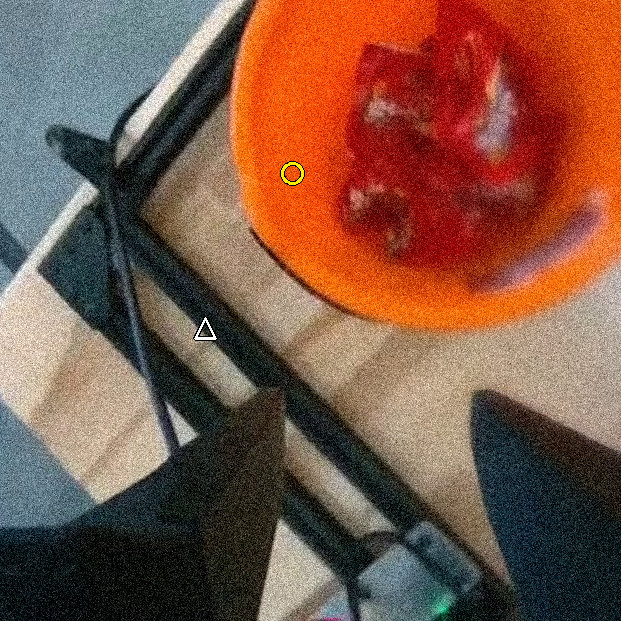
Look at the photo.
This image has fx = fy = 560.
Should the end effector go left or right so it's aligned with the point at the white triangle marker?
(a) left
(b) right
a
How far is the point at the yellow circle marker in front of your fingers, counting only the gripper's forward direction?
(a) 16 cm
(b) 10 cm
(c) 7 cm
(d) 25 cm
a
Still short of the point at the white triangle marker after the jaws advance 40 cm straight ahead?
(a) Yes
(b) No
b
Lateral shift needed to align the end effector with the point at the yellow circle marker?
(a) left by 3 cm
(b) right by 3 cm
a
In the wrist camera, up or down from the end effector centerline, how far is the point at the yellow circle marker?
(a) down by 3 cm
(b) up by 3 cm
b
